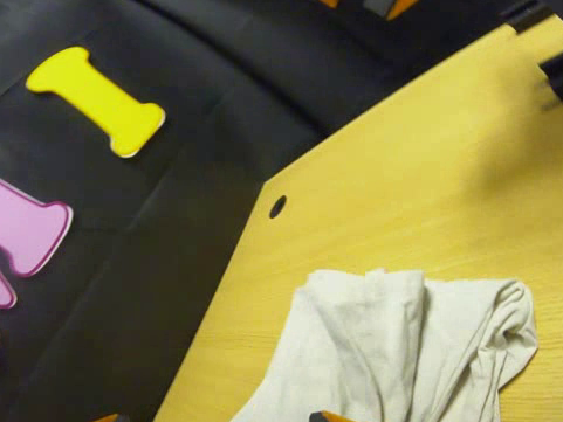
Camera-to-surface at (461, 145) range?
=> 37.7 cm.
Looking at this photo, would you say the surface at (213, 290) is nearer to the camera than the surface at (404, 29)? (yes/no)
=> Yes.
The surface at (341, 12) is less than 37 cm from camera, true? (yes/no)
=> No.
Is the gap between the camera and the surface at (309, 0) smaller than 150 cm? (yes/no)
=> Yes.
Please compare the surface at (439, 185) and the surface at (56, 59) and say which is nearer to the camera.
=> The surface at (439, 185).
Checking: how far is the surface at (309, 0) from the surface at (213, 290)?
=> 79.3 cm.
